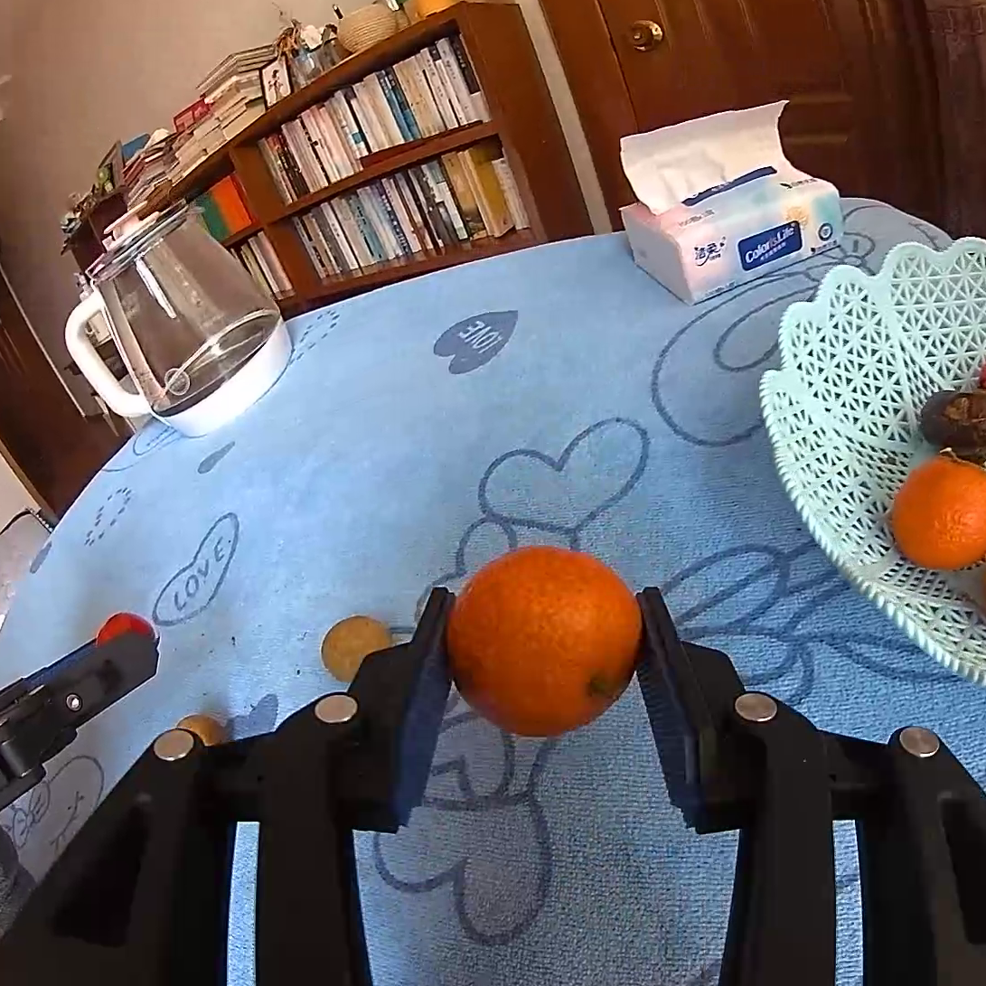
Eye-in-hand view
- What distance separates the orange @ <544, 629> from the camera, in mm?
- Somewhere near 96 mm.
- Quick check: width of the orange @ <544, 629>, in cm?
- 3.7 cm wide.
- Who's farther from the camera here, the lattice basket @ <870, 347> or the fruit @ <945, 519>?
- That would be the lattice basket.
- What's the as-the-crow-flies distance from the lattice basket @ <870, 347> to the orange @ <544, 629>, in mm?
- ~185 mm
